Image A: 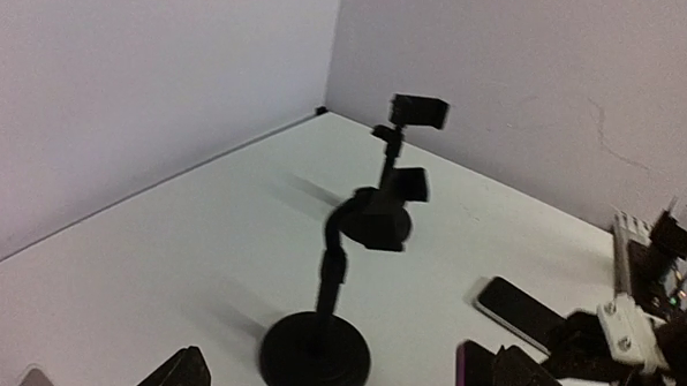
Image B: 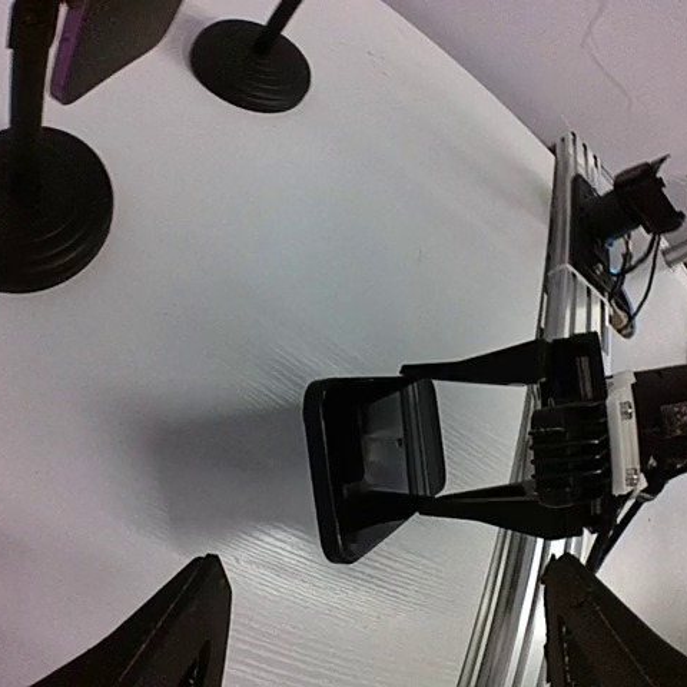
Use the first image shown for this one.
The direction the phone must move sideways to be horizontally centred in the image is left.
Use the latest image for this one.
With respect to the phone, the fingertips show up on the right side of the frame.
